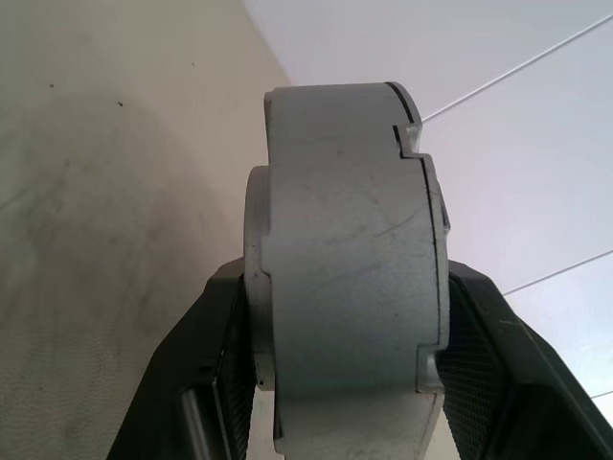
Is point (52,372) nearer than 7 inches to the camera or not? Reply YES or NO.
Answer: YES
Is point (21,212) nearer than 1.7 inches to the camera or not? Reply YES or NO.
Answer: NO
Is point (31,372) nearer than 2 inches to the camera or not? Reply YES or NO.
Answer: NO
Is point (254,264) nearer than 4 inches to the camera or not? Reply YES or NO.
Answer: YES
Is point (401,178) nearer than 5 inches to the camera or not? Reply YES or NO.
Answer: YES
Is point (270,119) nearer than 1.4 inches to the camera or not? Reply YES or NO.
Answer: NO
